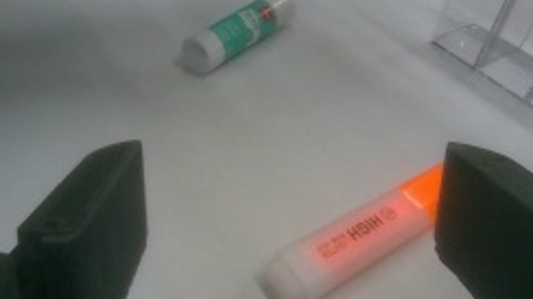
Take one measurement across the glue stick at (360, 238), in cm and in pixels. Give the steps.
Physical size ≈ 2.2 cm
Edge pixels: (348, 217), (373, 261)
Apparent size = √((373 - 348)² + (261 - 217)²) = 51 px
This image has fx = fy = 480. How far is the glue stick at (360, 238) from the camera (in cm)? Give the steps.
Depth = focal length × physical size / apparent size = 480 × 2.2 / 51 = 20.7 cm
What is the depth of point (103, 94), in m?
0.29
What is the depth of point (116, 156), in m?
0.09
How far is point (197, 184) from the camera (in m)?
0.24
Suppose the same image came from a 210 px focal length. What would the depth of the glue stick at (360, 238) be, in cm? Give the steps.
Depth = focal length × physical size / apparent size = 210 × 2.2 / 51 = 9.1 cm
